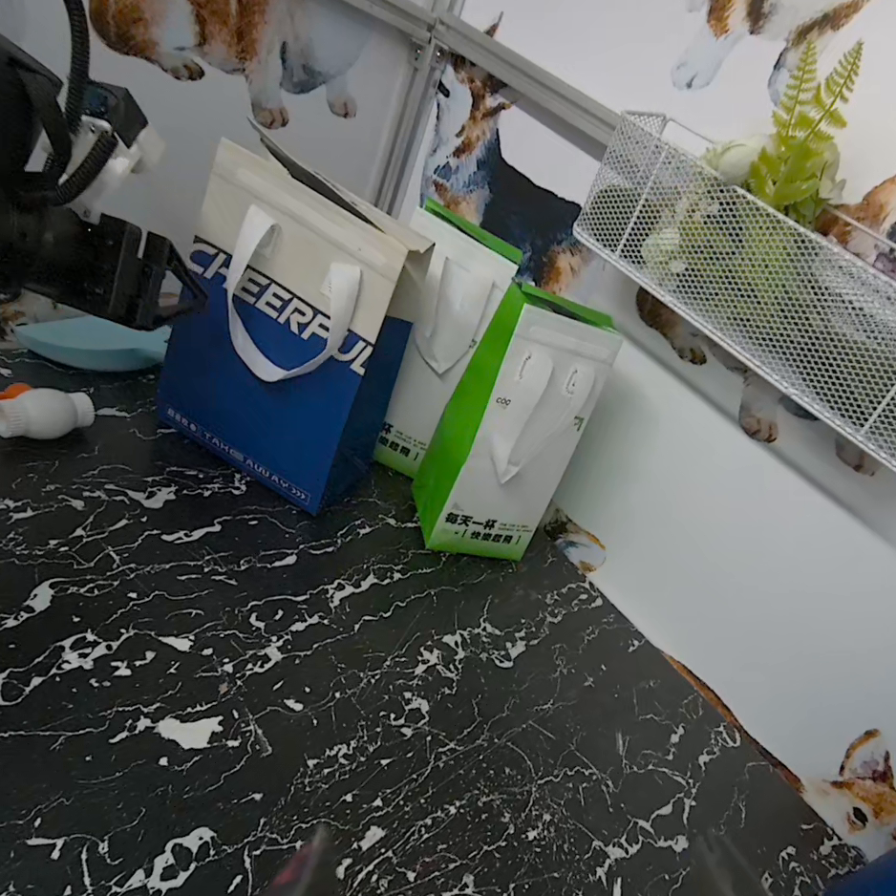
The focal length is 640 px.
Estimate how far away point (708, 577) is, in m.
0.731
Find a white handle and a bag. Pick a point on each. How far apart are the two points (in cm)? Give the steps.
White handle: at (261, 227), depth ≈ 55.8 cm
Bag: at (280, 367), depth ≈ 59.0 cm
Gap across the image ≈ 10.7 cm
Depth gap = 59.0 − 55.8 = 3.2 cm
Distance = √(gap across the image² + depth gap²) = √(10.7² + 3.2²) = 11.2 cm
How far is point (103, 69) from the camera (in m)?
0.630
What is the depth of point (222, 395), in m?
0.622
